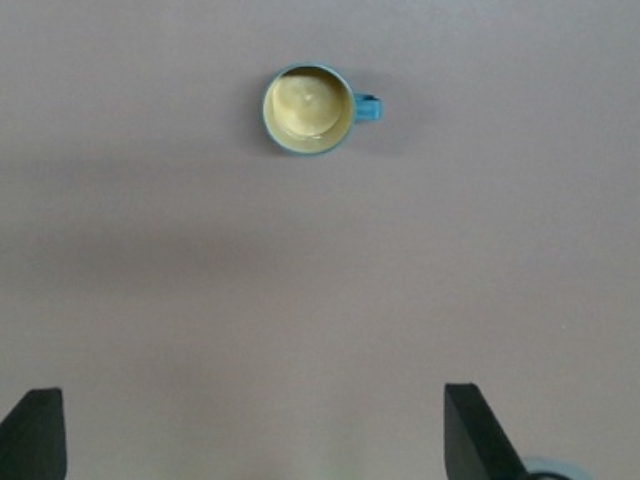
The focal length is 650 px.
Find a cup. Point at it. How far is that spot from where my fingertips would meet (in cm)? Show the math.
Where the fingertips would meet: pixel (255, 397), depth ≈ 16.4 cm
Cup: pixel (314, 109), depth ≈ 64.7 cm
Ahead = object depth - fingertip depth = 64.7 - 16.4 = 48.3 cm
Right of the fingertips ≈ 2.7 cm
Down from the fingertips ≈ -11.3 cm
Straight-line distance = √(ahead² + right² + down²) = √(48.3² + 2.7² + (-11.3)²) = 49.7 cm
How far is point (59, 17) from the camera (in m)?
0.641
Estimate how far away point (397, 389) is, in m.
0.699
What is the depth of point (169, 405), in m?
0.706
